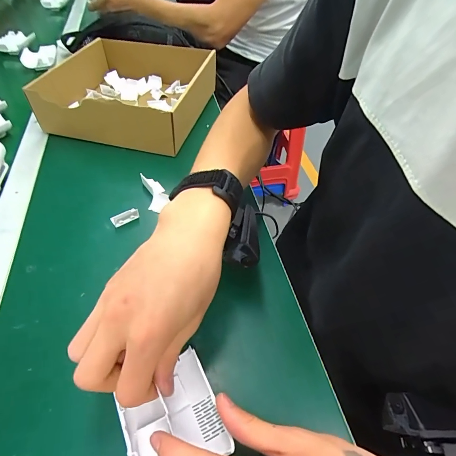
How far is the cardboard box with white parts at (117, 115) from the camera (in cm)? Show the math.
Edge pixels: (24, 86), (205, 106)
True size ≈ 32.4 cm
Apparent size = √((205 - 24)² + (106 - 86)²) = 182 px
Focal length ≈ 300 px
Depth = focal length × true size / apparent size = 300 × 32.4 / 182 = 53.4 cm
